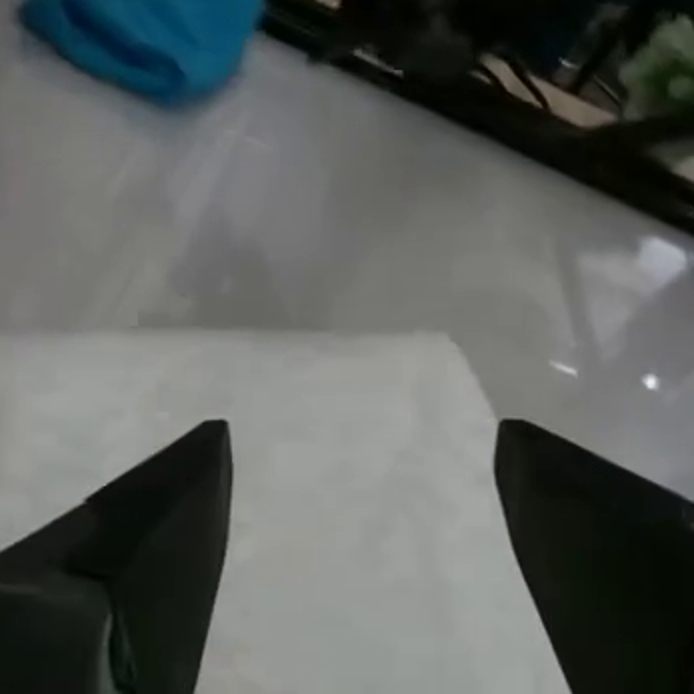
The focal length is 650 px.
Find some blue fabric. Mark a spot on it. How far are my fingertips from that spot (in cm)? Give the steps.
Where the fingertips would meet: pixel (363, 453), depth ≈ 11.0 cm
Blue fabric: pixel (153, 31), depth ≈ 45.4 cm
Forward = object depth − fingertip depth = 45.4 − 11.0 = 34.4 cm
Right of the fingertips ≈ -11.6 cm
Down from the fingertips ≈ -23.7 cm
Total distance = √(forward² + right² + down²) = √(34.4² + (-11.6)² + (-23.7)²) = 43.4 cm
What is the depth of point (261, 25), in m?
0.576
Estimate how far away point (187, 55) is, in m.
0.457
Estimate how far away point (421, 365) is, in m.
0.385
